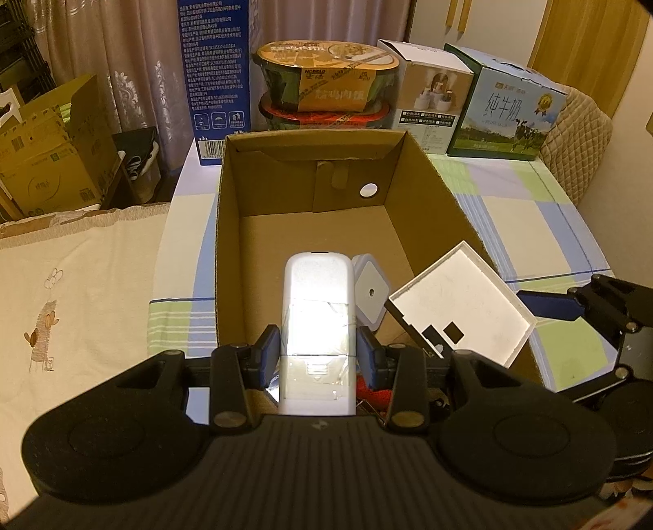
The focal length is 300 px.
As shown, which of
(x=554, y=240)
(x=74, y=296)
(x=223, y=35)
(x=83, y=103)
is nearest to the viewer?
(x=223, y=35)

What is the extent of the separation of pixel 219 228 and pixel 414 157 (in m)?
0.226

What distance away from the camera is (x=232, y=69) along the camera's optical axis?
0.332m

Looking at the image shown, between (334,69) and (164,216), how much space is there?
0.608 metres

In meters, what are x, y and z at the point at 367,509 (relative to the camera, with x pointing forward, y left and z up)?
(0.036, -0.008, -0.040)

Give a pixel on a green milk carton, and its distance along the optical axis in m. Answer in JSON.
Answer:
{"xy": [510, 110], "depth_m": 0.448}

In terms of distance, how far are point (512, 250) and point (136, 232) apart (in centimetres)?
84.7

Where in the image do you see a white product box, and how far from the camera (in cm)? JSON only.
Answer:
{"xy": [433, 90], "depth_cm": 41.5}

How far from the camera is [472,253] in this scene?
8.13 inches

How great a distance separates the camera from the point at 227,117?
0.391 meters

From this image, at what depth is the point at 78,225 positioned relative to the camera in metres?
0.706

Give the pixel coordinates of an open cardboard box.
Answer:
(227, 252)

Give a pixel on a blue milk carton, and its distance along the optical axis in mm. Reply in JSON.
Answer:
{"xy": [214, 73], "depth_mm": 331}

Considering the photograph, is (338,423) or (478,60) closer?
(338,423)

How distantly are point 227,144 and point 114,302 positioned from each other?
531 millimetres

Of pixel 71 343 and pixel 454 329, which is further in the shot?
pixel 71 343

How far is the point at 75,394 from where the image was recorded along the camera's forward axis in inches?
17.60

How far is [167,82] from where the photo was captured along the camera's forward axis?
1146 mm

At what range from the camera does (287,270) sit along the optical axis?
0.166 meters

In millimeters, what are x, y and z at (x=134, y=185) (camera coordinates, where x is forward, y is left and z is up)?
(1174, 843, 330)

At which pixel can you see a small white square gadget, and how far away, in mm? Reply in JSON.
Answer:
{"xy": [369, 292], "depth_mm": 303}

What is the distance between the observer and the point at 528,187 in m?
0.510
